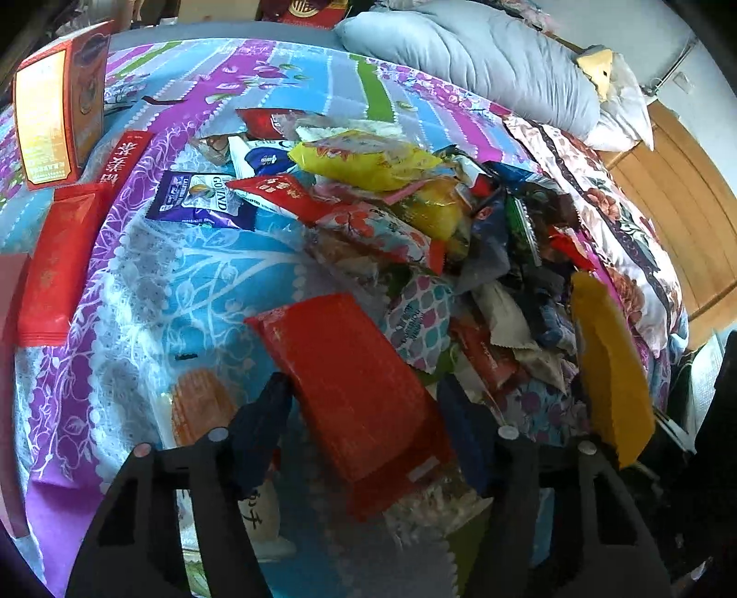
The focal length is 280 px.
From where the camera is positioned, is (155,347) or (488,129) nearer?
(155,347)

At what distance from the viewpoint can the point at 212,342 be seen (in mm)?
131

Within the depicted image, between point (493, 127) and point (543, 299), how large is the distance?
0.56m

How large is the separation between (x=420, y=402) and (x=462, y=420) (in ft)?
0.09

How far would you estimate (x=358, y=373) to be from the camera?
113 millimetres

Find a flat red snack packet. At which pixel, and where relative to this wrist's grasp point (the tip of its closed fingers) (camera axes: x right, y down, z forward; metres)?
(349, 386), offset (-0.007, -0.004, -0.022)

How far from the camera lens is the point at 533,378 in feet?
0.61

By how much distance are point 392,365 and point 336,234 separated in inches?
3.15

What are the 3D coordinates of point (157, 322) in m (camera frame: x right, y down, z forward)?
(-0.110, 0.008, 0.119)

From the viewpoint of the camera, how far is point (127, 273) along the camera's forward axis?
11.4 cm

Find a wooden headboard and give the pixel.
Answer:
(667, 184)

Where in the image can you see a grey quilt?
(461,59)

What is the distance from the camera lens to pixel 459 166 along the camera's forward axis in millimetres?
203

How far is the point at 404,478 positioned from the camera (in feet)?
0.32

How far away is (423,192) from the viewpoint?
18.3 cm

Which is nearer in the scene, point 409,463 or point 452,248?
point 409,463

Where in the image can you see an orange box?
(50,106)

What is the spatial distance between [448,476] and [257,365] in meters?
0.11

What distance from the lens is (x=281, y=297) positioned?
159 mm

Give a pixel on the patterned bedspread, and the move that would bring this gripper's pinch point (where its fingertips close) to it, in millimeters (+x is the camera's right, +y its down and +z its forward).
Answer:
(184,285), offset (-104, -47, 6)

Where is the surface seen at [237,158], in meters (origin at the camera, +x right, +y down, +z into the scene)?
(-0.097, -0.111, 0.176)

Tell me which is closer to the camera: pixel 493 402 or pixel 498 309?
pixel 493 402
